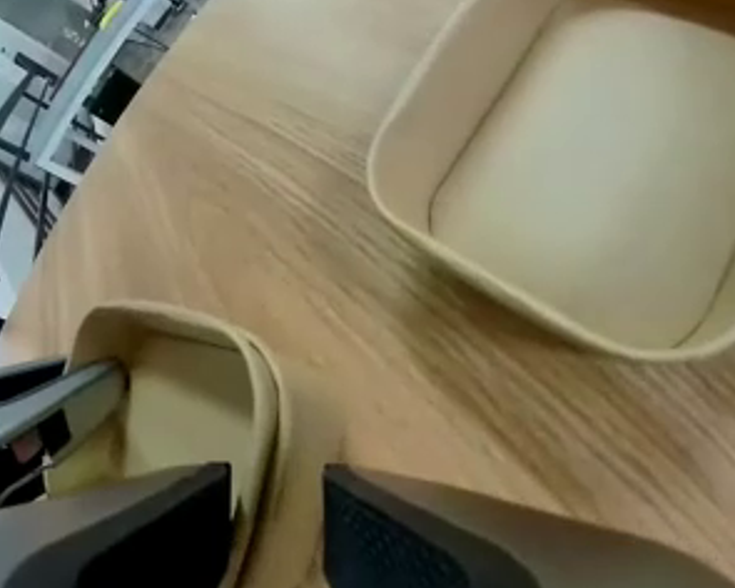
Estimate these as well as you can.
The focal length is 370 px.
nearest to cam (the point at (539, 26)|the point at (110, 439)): point at (539, 26)
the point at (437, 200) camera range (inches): 6
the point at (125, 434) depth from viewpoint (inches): 7
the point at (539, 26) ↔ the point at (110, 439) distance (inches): 12
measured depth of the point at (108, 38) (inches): 46
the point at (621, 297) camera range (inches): 4
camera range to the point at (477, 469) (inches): 5
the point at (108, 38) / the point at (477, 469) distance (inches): 76
